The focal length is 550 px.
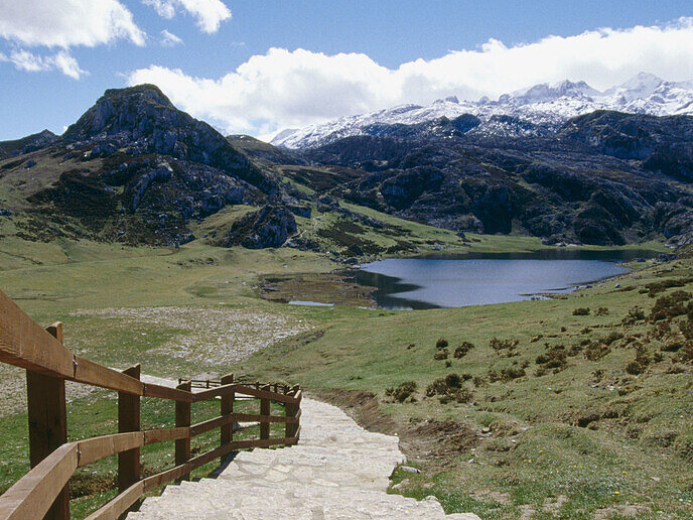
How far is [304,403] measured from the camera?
77.0 feet

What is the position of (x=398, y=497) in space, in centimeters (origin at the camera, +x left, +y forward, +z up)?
(-78, 836, -365)

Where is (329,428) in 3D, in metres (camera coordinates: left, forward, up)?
(0.57, 17.19, -5.37)

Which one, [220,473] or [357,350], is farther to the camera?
[357,350]

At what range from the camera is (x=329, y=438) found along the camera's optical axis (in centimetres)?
1538

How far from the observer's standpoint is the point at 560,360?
74.0 ft

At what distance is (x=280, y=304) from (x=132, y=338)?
31196 mm

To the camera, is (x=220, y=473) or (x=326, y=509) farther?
(x=220, y=473)

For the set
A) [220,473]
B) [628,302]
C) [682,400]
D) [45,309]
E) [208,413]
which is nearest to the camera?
[220,473]

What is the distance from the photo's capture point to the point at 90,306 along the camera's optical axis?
63621 mm

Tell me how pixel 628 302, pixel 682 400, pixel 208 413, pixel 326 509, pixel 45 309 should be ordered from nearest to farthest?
pixel 326 509
pixel 682 400
pixel 208 413
pixel 628 302
pixel 45 309

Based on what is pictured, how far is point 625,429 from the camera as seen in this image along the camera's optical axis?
43.7ft

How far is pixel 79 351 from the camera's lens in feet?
131

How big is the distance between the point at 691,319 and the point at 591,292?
28327 mm

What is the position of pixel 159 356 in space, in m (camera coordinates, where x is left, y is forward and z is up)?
(13.75, 39.07, -7.10)

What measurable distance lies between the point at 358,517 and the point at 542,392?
13.5 meters

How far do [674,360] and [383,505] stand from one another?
48.8 feet

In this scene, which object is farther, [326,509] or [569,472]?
[569,472]

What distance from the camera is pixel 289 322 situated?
53432 mm

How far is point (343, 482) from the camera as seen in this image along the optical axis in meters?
10.5

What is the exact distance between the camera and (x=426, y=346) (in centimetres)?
3230

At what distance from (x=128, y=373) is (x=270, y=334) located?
42.6 metres

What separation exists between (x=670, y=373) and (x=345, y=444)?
1018 centimetres
